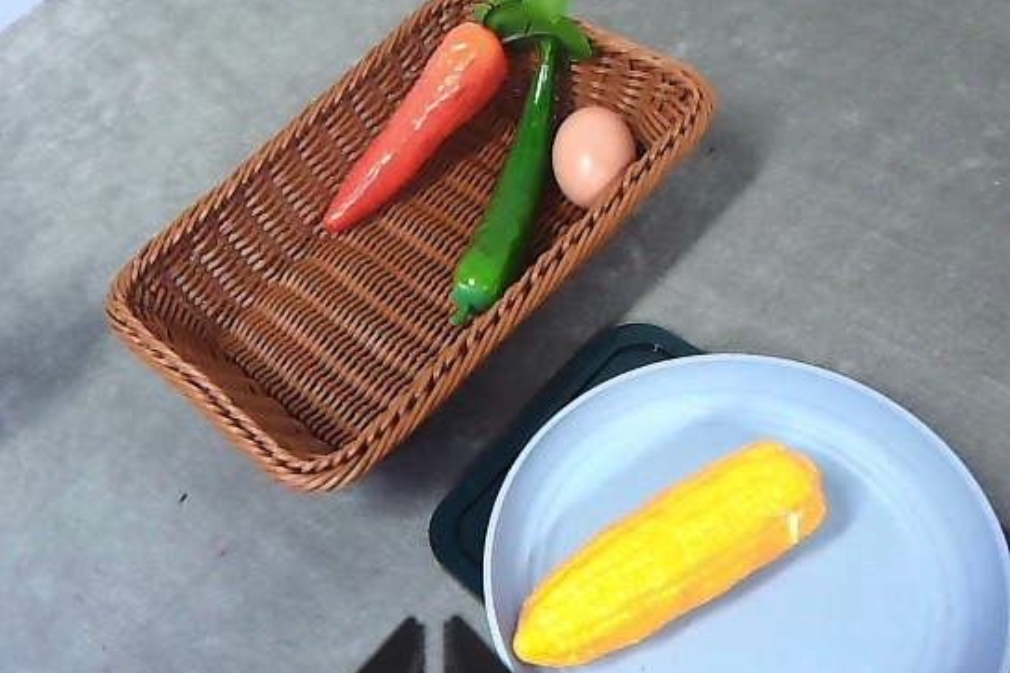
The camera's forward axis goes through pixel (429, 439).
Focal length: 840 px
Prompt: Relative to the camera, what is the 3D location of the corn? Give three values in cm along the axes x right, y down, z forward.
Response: [9.0, 4.5, 32.0]

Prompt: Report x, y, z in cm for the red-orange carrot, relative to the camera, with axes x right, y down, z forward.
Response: [1.8, -19.9, 46.0]

